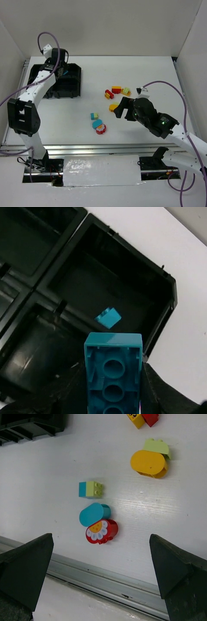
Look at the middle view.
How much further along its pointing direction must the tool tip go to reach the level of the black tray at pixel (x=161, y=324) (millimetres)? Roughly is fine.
159
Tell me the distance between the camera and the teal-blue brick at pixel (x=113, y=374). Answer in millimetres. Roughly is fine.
135
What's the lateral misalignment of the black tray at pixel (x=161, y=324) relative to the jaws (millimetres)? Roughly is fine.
right by 62
